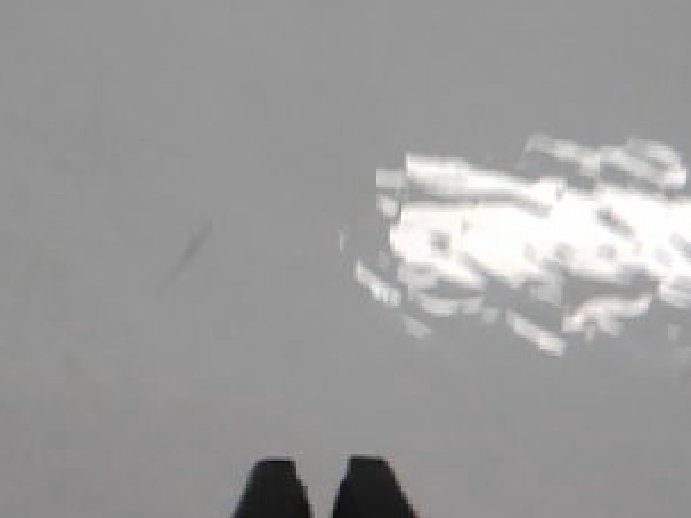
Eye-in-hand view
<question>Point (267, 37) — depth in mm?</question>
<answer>239 millimetres</answer>
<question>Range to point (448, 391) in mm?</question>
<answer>213 millimetres</answer>
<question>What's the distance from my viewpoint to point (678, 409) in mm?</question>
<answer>211 millimetres</answer>
